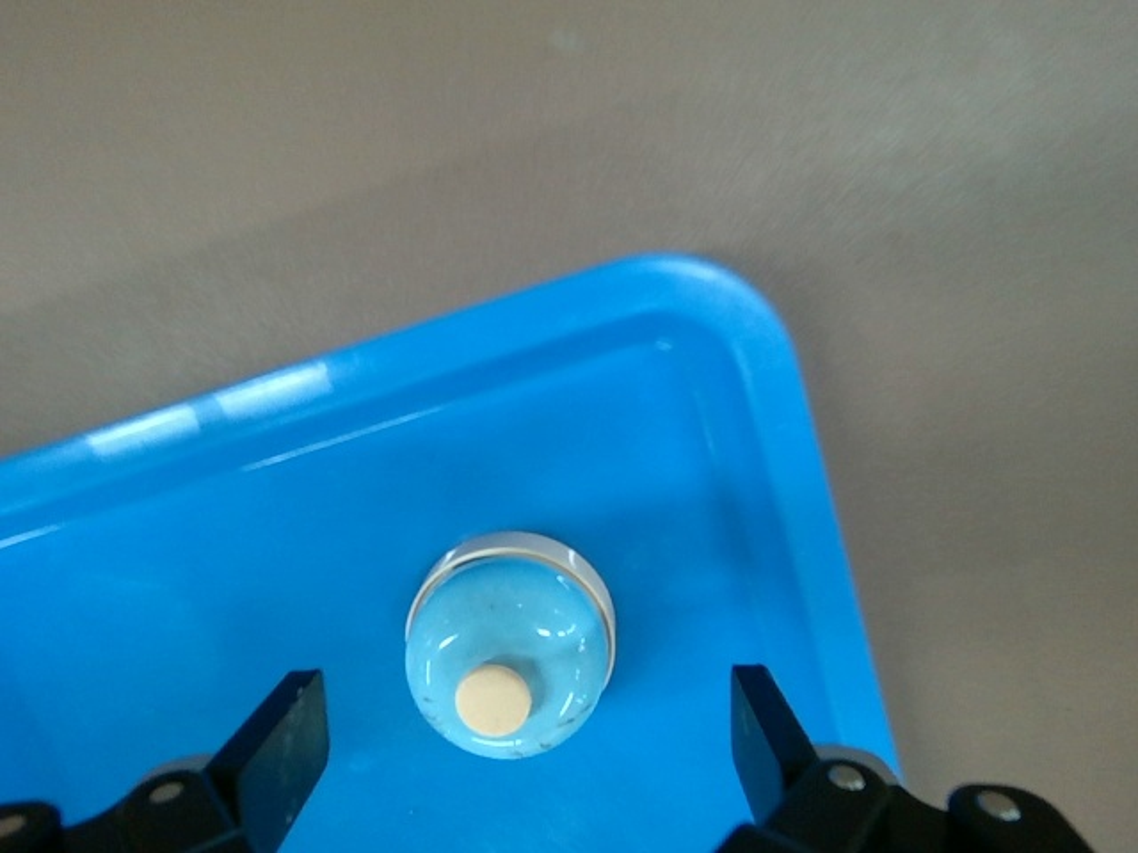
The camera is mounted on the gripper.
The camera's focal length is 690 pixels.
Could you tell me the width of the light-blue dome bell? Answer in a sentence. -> The true width of the light-blue dome bell is 0.061 metres.
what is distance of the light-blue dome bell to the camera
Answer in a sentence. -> In camera coordinates, the light-blue dome bell has a depth of 0.184 metres.
